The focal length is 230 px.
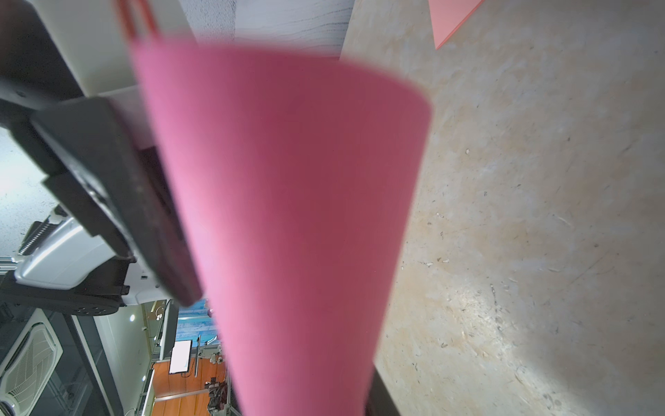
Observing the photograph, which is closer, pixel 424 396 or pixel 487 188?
pixel 487 188

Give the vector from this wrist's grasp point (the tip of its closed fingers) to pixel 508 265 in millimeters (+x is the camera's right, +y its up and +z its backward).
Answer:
(143, 18, -90)

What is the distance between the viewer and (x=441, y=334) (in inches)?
9.26

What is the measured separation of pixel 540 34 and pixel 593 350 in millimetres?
208

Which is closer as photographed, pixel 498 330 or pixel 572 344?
pixel 572 344

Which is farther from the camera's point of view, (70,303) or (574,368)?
(70,303)

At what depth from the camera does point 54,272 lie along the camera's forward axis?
287 mm

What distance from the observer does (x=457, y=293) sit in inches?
8.77

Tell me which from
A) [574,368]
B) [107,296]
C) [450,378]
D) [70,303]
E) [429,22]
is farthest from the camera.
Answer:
[107,296]

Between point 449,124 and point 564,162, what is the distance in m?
0.11

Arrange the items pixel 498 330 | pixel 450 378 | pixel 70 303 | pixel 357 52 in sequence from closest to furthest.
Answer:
1. pixel 498 330
2. pixel 450 378
3. pixel 70 303
4. pixel 357 52

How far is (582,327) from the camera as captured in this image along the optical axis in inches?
5.73

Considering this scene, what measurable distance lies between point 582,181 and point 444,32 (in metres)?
0.20

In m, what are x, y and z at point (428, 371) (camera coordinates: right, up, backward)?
(0.106, -0.148, -0.246)

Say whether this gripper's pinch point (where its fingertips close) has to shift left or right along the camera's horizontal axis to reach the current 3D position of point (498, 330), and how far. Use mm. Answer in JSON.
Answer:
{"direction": "right", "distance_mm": 137}

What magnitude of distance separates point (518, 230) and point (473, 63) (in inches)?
6.10

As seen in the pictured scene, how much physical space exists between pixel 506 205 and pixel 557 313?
0.08m

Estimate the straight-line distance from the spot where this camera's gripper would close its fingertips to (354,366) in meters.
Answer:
0.03

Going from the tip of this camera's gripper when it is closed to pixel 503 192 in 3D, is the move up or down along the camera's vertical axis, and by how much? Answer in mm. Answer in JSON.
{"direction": "up", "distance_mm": 73}

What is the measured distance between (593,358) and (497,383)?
0.224ft

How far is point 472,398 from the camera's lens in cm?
20.4

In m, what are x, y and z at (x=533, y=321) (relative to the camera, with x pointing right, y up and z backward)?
(0.148, -0.068, -0.169)

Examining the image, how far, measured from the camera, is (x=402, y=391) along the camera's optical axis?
27.7cm

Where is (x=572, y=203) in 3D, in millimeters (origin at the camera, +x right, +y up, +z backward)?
(161, 11, -154)

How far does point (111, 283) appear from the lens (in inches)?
13.60

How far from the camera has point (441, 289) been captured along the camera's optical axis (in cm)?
23.9

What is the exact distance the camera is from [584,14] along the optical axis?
0.512 ft
